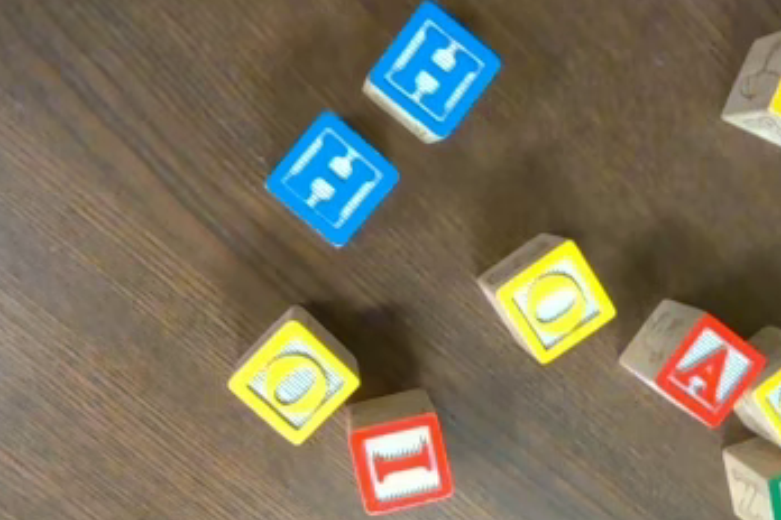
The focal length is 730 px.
> Which way, rightward or leftward in the camera's view, must the red-lettered cube at [685, 355] be slid to knock into the block at [297, 375]?
leftward
> Looking through the camera, which side of the red-lettered cube at [685, 355] does the block at [297, 375] sit on, right or left?
left
